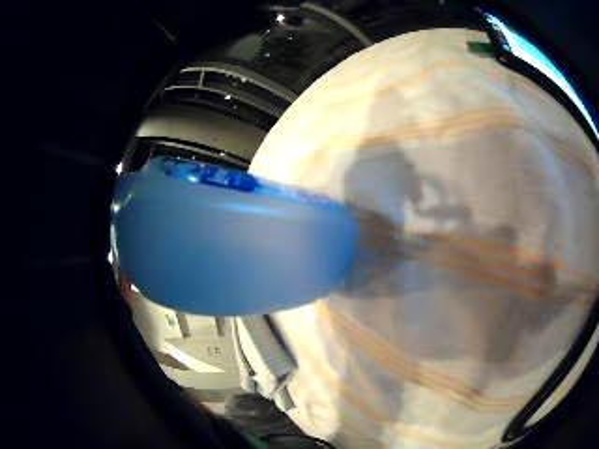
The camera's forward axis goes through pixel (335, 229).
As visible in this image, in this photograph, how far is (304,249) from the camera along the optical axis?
0.06 meters

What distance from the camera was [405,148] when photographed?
72 millimetres

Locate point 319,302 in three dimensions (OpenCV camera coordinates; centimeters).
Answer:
(-1.3, 5.9, 10.6)

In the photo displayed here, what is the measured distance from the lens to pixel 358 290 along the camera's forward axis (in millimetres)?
82

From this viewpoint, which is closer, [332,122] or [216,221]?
[216,221]

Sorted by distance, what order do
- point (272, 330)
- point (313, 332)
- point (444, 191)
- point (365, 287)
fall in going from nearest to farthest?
point (444, 191)
point (365, 287)
point (313, 332)
point (272, 330)

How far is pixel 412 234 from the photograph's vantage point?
0.212 ft

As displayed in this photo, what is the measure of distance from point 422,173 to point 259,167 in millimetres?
474

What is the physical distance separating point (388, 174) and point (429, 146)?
3.0cm

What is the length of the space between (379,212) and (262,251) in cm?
6.4

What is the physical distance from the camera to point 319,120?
16.2 cm

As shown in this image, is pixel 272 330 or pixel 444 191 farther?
pixel 272 330

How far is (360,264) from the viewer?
8.4 centimetres

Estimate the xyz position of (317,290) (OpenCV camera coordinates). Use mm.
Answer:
(-9, 31, 69)

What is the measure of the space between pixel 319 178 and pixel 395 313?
0.405 feet

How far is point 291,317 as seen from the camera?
13.4 centimetres

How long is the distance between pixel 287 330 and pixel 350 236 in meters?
0.14

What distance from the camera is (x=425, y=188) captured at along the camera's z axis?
6.2 centimetres

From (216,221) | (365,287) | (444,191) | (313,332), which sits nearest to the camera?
(216,221)

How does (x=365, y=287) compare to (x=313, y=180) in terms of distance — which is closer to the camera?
(x=365, y=287)

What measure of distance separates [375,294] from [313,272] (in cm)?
3.9

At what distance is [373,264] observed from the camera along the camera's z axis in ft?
0.26

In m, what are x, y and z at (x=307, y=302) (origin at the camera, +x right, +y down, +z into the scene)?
(-0.014, 0.038, 0.068)
